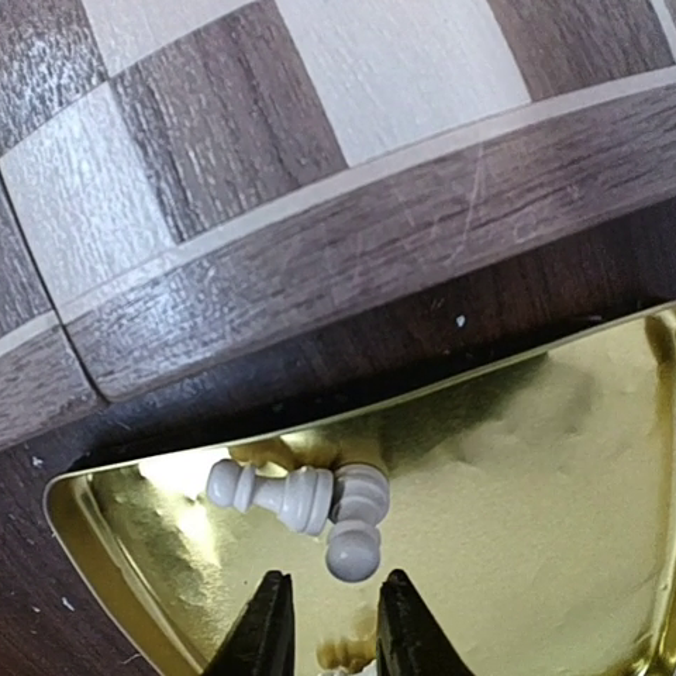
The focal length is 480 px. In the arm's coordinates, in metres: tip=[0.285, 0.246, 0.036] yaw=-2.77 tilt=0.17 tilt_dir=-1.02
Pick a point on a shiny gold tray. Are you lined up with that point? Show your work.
Shiny gold tray: pixel (555, 472)
Spot straight below the gripper: (336, 530)
Error right in the image ≈ 0.056 m
Error up in the image ≈ 0.014 m
Image right, in the arm's axes = (cos(yaw), sin(yaw)) = (cos(-2.77), sin(-2.77)) = (-0.932, -0.363)
Image up, in the arm's axes = (-sin(yaw), cos(yaw)) = (0.363, -0.932)
Move = error right × image right + error up × image up = 0.056 × (-0.932, -0.363) + 0.014 × (0.363, -0.932) = (-0.047, -0.033) m
Goal = tip + move = (0.285, 0.246) + (-0.047, -0.033) = (0.238, 0.213) m
Length of the move = √((-0.047)² + (-0.033)²) = 0.057 m
Lined up (within 0.02 m)? 0.057 ≥ 0.02, so no
